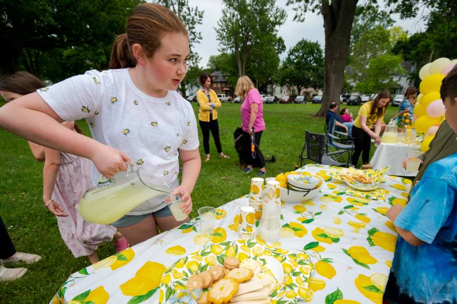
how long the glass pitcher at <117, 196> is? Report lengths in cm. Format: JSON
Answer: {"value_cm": 27.2}
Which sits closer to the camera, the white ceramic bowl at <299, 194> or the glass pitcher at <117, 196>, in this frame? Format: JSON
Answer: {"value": "glass pitcher"}
